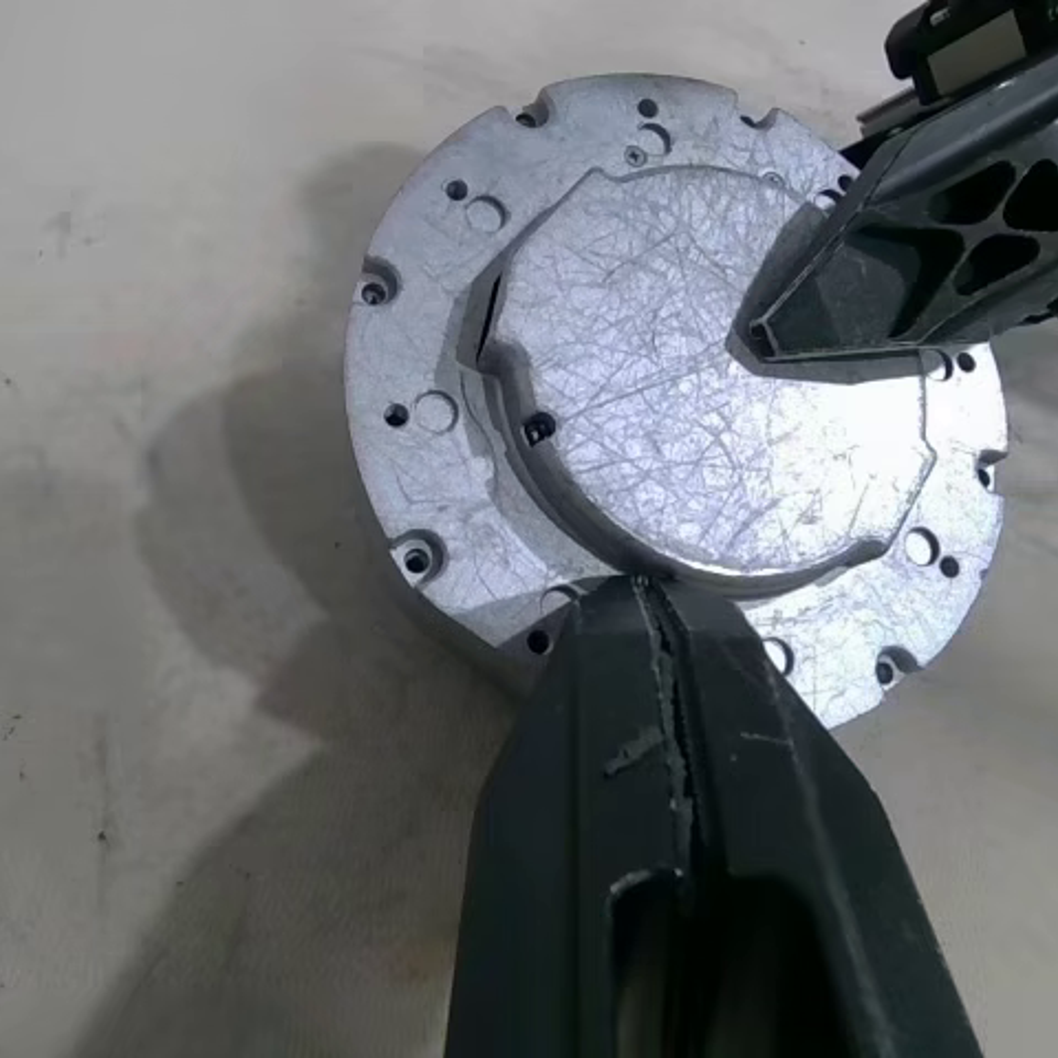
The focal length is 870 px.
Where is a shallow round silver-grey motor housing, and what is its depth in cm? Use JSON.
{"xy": [567, 419], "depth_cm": 10.1}
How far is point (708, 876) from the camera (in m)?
0.058
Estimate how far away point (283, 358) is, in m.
0.140
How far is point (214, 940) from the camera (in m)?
0.100
